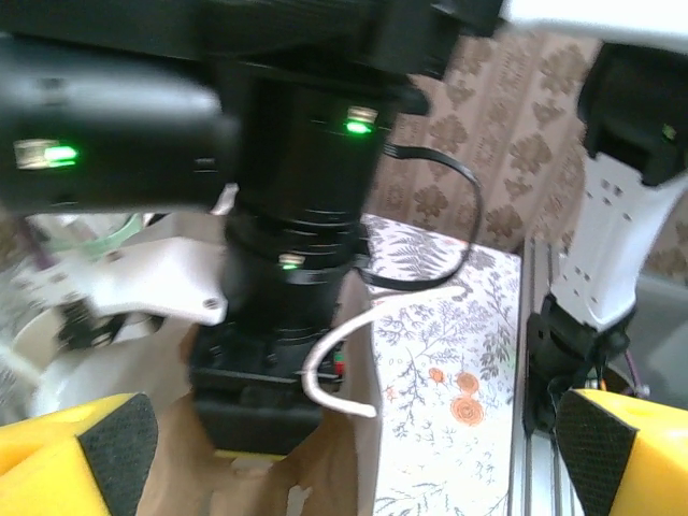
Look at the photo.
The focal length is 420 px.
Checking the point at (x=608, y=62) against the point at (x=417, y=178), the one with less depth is the point at (x=608, y=62).
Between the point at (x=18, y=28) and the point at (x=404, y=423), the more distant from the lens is the point at (x=404, y=423).
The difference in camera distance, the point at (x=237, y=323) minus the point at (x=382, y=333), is -38.9 centimetres.
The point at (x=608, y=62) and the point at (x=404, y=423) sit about 38.6 centimetres from each other.
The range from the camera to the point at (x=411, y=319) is 59.5 centimetres.
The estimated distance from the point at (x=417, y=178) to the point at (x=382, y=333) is 35.1 centimetres.
